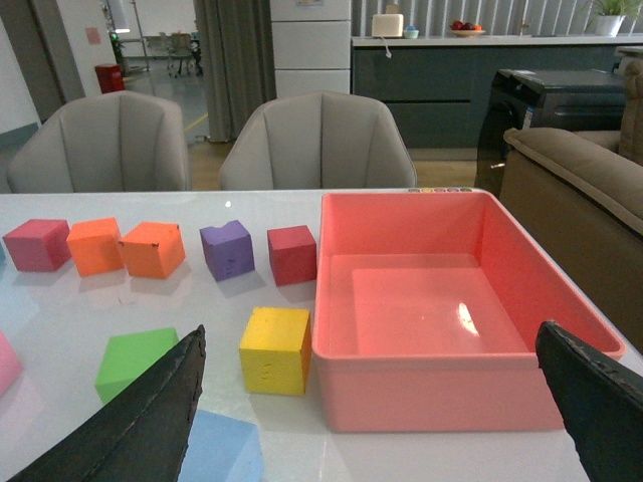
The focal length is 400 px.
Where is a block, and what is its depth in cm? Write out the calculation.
Pixel: (275, 341)
Endpoints: (273, 392), (277, 308)
Size in pixels = sqrt((277 - 273)^2 + (392 - 308)^2) = 84 px
Actual size: about 8.4 cm
Distance from the camera = focal length * actual size / size in pixels = 400 * 8.4 / 84 = 40.0 cm
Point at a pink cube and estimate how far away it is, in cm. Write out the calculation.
Pixel: (36, 245)
Endpoints: (37, 219), (37, 270)
Size in pixels = 270 - 219 = 51 px
Actual size: about 7.9 cm
Distance from the camera = focal length * actual size / size in pixels = 400 * 7.9 / 51 = 62.0 cm
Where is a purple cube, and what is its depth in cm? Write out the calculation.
Pixel: (228, 243)
Endpoints: (222, 227), (234, 275)
Size in pixels = sqrt((234 - 222)^2 + (275 - 227)^2) = 49 px
Actual size: about 7.2 cm
Distance from the camera = focal length * actual size / size in pixels = 400 * 7.2 / 49 = 58.8 cm
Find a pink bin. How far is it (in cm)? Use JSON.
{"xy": [438, 291], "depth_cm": 55.2}
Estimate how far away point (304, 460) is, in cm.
35.0
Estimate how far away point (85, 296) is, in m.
0.556
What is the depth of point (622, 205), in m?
1.036
